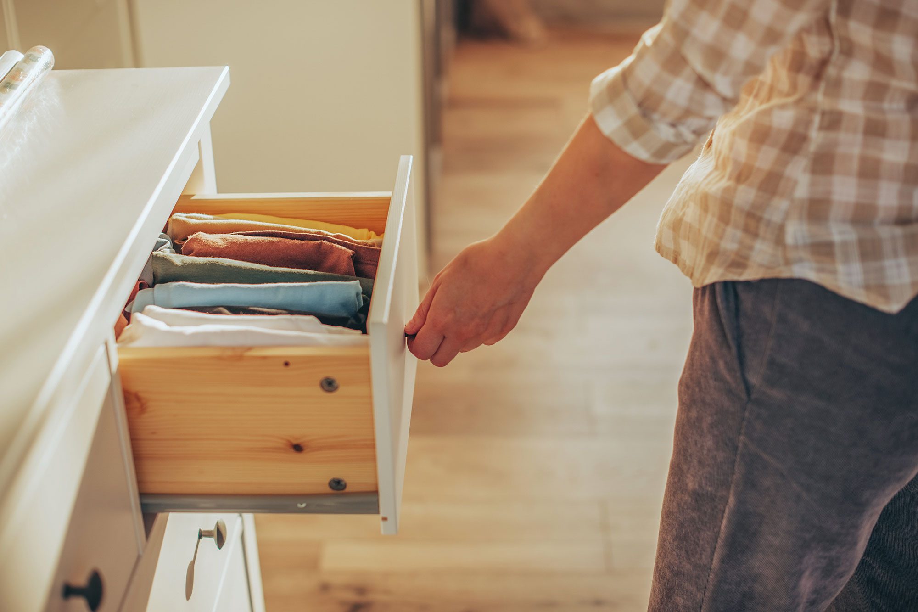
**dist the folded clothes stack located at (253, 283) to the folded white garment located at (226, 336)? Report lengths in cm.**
15cm

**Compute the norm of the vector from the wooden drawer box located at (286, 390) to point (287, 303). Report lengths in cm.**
13cm

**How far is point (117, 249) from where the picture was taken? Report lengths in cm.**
119cm

